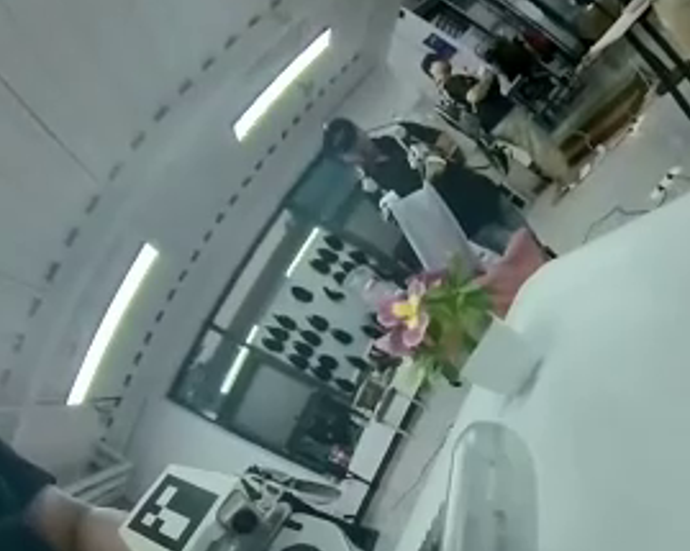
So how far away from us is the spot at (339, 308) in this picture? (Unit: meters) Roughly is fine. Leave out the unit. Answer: 4.83
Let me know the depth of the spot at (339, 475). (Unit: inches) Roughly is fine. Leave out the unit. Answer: 171
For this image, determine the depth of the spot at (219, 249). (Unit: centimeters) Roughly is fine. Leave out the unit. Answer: 471
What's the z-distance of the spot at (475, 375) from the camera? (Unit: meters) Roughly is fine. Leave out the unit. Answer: 0.34
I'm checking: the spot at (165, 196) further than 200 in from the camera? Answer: Nope.
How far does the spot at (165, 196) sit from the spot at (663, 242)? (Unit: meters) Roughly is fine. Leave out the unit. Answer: 3.70
